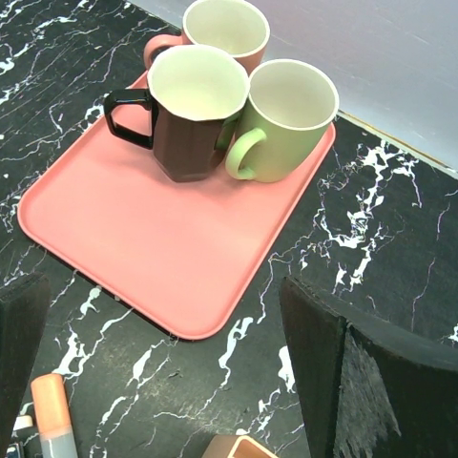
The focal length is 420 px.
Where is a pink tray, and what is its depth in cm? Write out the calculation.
Pixel: (167, 240)
Edge pixels: (87, 130), (272, 242)
Size in pixels = √((272 − 87)² + (242 − 130)²) = 216 px
Real size ≈ 22.0 cm
Distance = focal length × real size / size in pixels = 420 × 22.0 / 216 = 42.8 cm
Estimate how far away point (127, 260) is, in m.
0.382
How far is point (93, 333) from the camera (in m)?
0.353
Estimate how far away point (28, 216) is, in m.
0.388
